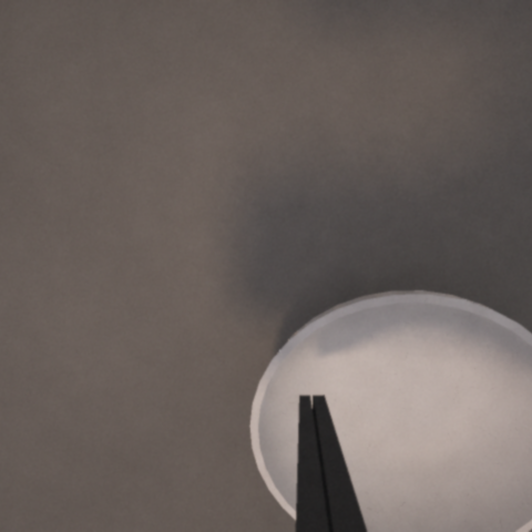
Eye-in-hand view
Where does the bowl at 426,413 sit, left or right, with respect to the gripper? right
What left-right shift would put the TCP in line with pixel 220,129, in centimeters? left: 3.4 cm
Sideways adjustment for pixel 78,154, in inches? left: 3.7 in
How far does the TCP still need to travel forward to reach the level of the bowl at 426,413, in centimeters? ~3.1 cm
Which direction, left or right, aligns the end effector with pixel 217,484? left
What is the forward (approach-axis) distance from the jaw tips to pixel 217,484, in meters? ~0.048 m
